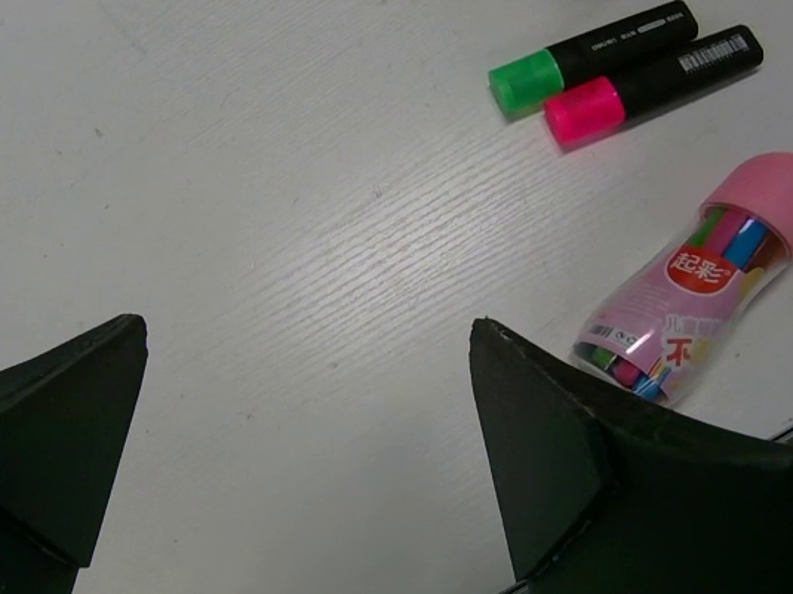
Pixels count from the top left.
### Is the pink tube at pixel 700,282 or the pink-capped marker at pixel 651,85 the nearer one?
the pink tube

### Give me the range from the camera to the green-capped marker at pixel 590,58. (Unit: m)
about 0.300 m

